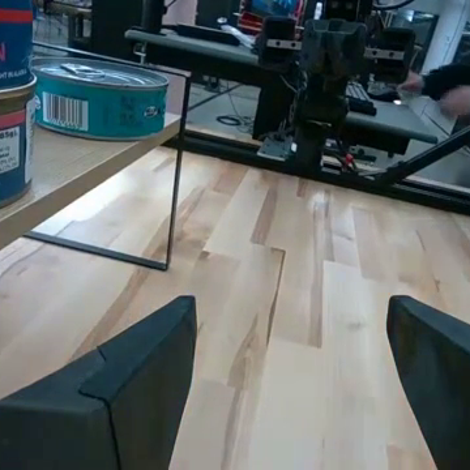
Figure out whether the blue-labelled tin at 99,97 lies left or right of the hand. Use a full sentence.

Compared with the jaws, the blue-labelled tin at 99,97 is off to the left.

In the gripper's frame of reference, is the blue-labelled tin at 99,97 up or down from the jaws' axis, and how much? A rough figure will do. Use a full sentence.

On the wrist cam picture, the blue-labelled tin at 99,97 is away from where the fingers aim, vertically, by 5 cm up.

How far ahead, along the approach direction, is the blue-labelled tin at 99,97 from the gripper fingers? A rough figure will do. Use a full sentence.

Only counting the approach direction, the blue-labelled tin at 99,97 is forward of the fingertip plane by 15 cm.

